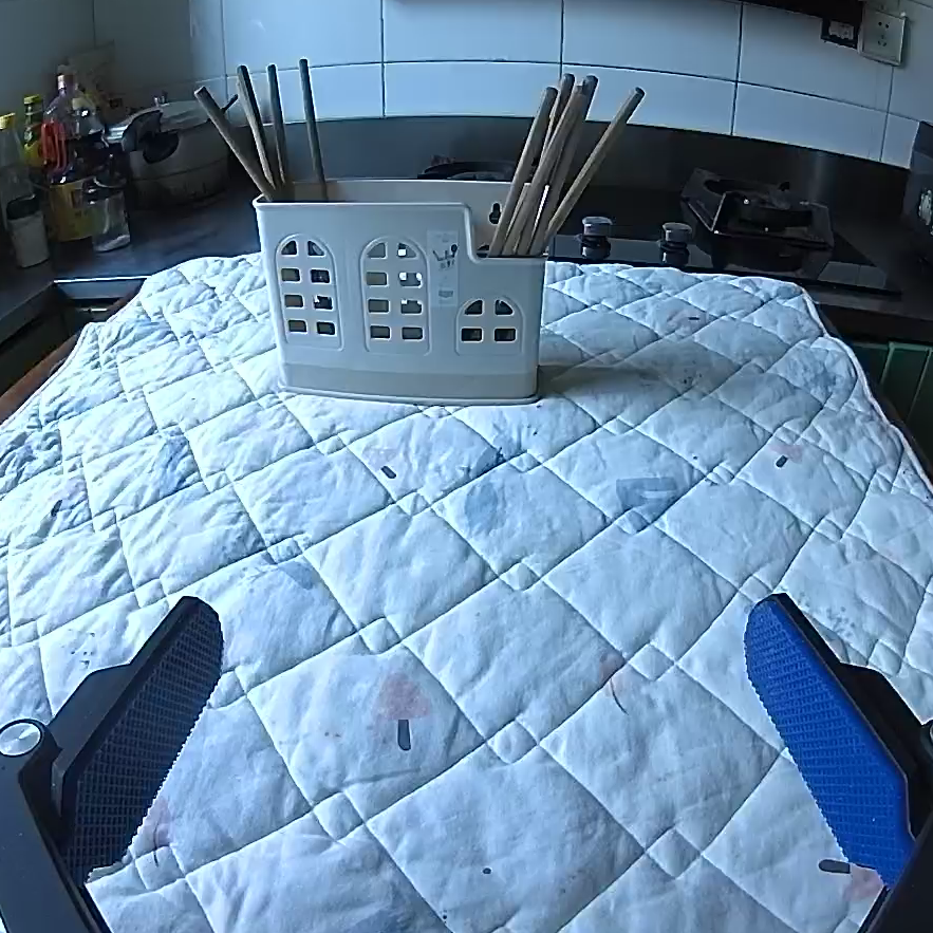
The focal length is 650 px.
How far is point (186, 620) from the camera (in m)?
0.090
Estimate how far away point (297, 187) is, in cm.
43.1
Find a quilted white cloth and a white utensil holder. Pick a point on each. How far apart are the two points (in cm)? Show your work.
Quilted white cloth: pixel (483, 800), depth ≈ 21.6 cm
White utensil holder: pixel (384, 299), depth ≈ 41.4 cm
Difference across the image ≈ 23.0 cm
Depth difference = 41.4 - 21.6 = 19.8 cm
Straight-line distance = √(difference across the image² + depth difference²) = √(23.0² + 19.8²) = 30.3 cm
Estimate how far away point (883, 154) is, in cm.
102.3
